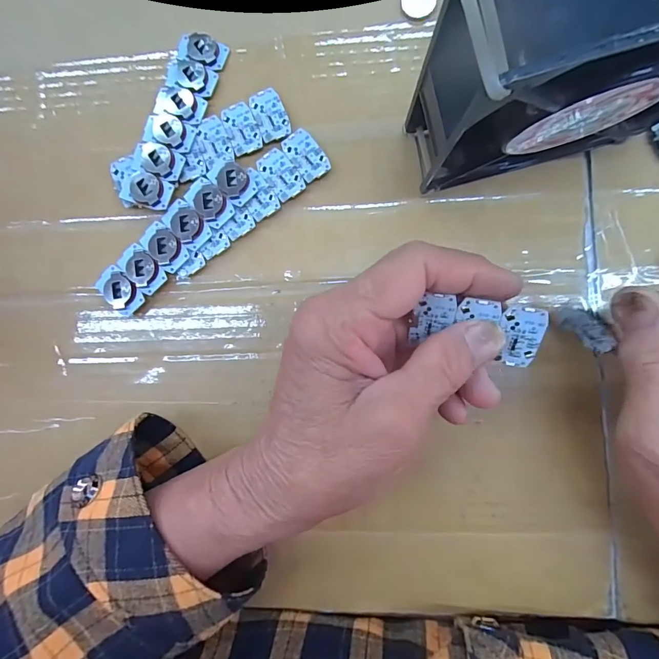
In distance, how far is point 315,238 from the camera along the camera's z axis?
0.235 m

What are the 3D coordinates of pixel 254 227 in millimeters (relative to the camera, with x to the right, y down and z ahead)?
(-43, -59, 235)

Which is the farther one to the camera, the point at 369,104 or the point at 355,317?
the point at 369,104

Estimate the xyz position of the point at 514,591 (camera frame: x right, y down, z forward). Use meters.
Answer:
(0.101, 0.144, 0.222)

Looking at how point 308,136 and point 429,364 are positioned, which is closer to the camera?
point 429,364

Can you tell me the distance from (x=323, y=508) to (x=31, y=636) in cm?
13.4

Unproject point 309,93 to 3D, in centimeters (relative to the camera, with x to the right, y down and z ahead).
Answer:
(-1.2, -13.8, 23.7)

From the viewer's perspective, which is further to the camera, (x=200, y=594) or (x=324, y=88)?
(x=324, y=88)

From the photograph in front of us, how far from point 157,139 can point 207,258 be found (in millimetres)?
73

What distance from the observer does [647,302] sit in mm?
165

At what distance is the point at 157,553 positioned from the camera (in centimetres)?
16.2

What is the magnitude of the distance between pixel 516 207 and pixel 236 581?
0.250m

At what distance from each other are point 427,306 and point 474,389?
4.4cm

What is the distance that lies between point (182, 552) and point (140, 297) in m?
0.138

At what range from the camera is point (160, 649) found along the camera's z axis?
172 mm

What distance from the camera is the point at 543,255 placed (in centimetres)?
22.6

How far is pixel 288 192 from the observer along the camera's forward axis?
9.17 inches

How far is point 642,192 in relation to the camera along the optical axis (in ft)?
0.731

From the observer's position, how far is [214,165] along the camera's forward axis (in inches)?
9.24

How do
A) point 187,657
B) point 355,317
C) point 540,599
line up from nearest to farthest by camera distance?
point 355,317
point 187,657
point 540,599

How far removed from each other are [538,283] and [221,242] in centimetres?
18.0

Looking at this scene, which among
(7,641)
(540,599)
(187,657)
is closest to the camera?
(7,641)

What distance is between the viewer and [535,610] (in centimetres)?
22.0
